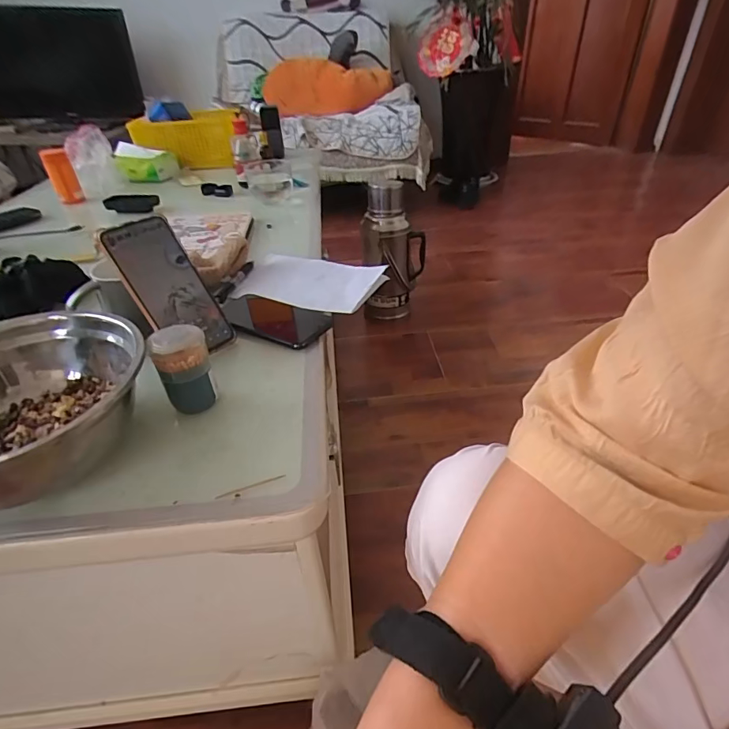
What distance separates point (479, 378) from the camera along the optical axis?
3.926 feet

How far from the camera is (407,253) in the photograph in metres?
1.329

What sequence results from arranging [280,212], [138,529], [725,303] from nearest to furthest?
[725,303] < [138,529] < [280,212]

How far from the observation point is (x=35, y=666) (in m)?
0.536

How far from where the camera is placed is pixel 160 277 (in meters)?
0.488

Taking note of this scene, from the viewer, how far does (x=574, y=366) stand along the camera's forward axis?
0.843ft

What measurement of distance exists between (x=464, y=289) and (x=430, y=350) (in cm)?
39.6

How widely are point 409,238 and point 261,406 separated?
985mm

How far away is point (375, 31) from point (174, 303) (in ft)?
7.515

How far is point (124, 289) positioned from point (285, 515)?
1.005ft

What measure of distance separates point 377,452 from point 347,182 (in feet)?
4.874

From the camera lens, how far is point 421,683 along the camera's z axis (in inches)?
7.63

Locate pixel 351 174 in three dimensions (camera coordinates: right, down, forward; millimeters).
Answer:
(-58, -834, 2030)

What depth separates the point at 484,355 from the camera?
4.224 ft

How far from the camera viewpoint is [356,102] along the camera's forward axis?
2.380m

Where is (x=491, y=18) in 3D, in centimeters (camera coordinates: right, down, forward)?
(53.8, -145.3, 197.7)

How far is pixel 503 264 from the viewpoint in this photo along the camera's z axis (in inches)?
69.10

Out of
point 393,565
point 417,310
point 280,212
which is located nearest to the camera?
point 393,565

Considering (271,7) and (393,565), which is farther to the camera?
(271,7)

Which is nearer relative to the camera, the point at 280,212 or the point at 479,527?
the point at 479,527

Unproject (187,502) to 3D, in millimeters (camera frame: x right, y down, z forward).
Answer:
(-136, 107, 339)

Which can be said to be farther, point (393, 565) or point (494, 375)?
point (494, 375)

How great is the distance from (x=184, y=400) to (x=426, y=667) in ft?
1.038
